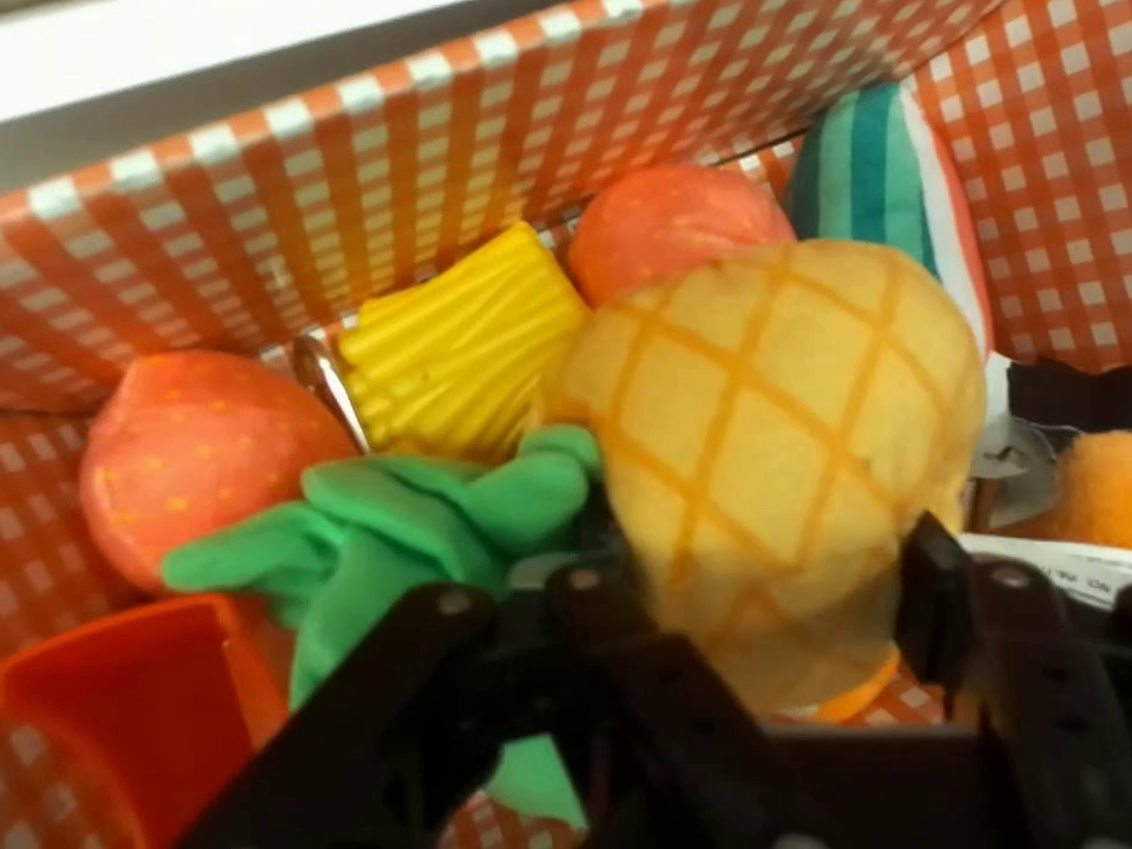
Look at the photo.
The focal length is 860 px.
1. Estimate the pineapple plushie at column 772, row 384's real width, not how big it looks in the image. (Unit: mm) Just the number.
69
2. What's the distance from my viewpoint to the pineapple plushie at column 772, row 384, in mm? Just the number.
138
